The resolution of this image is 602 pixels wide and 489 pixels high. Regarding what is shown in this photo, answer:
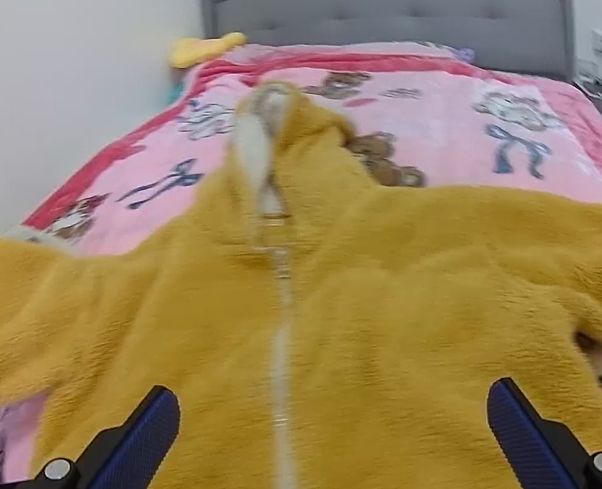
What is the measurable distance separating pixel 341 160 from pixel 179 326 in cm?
30.3

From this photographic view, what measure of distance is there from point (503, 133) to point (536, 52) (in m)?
0.811

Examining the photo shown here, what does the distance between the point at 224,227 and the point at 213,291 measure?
97 mm

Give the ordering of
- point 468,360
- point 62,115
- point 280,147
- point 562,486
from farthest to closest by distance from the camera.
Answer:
1. point 62,115
2. point 280,147
3. point 468,360
4. point 562,486

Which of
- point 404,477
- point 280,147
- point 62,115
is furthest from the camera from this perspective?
point 62,115

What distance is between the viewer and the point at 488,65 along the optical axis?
1.151 metres

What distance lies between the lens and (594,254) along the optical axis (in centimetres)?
28.1

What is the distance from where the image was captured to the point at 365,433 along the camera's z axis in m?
0.232

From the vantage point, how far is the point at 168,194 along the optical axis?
0.637 metres

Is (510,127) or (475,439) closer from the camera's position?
(475,439)

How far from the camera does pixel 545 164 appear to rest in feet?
1.705

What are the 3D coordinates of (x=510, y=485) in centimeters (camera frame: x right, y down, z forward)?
(12.5, 14.6, 17.0)

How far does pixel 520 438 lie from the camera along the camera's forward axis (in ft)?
0.250

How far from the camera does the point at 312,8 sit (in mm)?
1327

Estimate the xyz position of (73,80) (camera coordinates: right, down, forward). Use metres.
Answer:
(-0.748, -0.544, 0.988)

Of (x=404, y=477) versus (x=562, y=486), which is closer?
(x=562, y=486)

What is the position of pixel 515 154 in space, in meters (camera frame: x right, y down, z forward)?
(0.361, -0.163, 0.561)

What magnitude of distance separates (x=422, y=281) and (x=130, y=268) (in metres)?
0.310

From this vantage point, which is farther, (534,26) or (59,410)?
(534,26)

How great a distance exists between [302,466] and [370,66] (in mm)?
1122

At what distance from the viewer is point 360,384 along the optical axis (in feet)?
0.855

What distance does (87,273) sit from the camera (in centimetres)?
37.2

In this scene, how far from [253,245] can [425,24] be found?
4.056 feet
